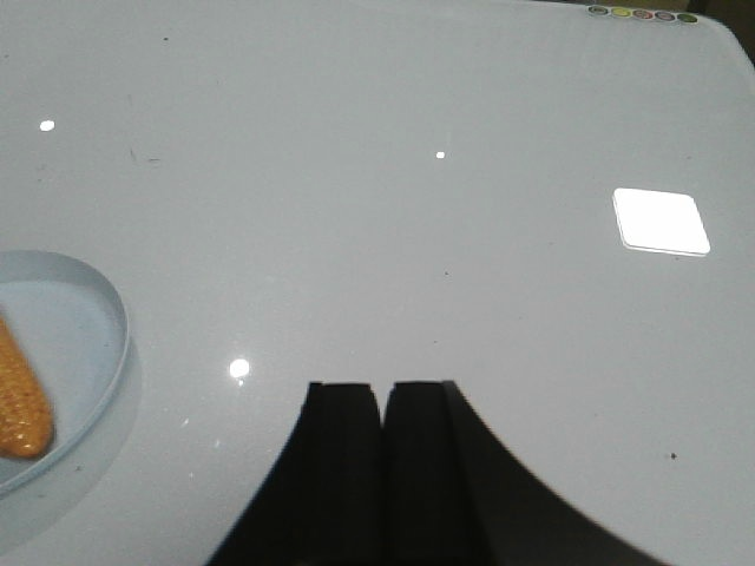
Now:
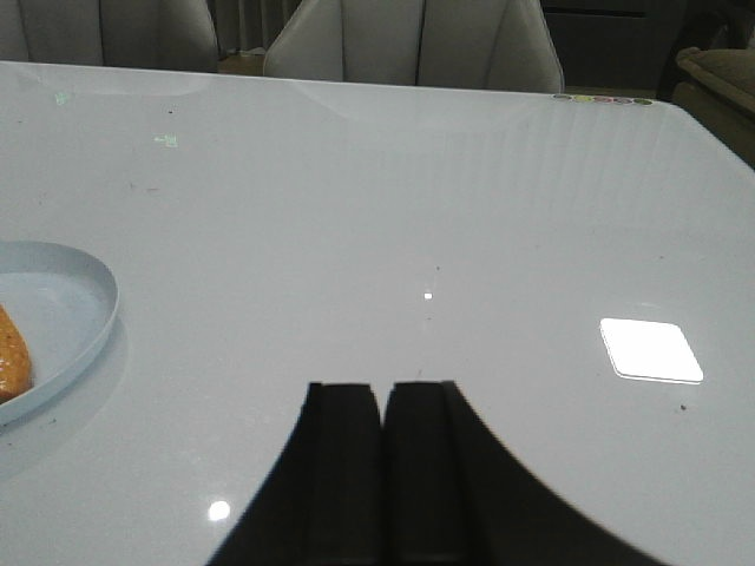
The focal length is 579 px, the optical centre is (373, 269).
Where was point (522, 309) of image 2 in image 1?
[530, 329]
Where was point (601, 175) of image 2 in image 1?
[631, 134]
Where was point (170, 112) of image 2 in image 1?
[165, 38]
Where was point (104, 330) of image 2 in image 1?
[117, 371]
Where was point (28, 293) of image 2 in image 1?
[39, 306]
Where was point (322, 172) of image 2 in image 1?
[331, 133]
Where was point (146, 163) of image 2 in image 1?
[144, 119]
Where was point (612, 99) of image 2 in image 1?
[654, 14]
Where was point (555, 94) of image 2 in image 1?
[590, 6]
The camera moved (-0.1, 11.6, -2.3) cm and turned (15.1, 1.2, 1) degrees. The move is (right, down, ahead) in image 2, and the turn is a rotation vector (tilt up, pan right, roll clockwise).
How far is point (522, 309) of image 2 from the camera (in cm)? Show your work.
Match in image 1: (530, 329)
Lens distortion: small
Corrected for the turn = (530, 329) rotated by (-15.1, -1.2, -1) degrees = (529, 488)
Parallax in y = 488 - 309 = 179 px
Pixels from centre = 488 - 269 = 219 px
Depth = (focal length · move down - pixels from centre · move ahead) / parallax = (579 · 11.6 - 219 · (-2.3)) / 179 = (6716.4 - (-503.7)) / 179 = 7220.1 / 179 = 40.3 cm
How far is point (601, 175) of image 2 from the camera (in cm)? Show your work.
Match in image 1: (631, 134)
Lens distortion: small
Corrected for the turn = (631, 134) rotated by (-15.1, -1.2, -1) degrees = (609, 285)
Parallax in y = 285 - 175 = 110 px
Pixels from centre = 285 - 269 = 16 px
Depth = (focal length · move down - pixels from centre · move ahead) / parallax = (579 · 11.6 - 16 · (-2.3)) / 110 = (6716.4 - (-36.8)) / 110 = 6753.2 / 110 = 61.4 cm
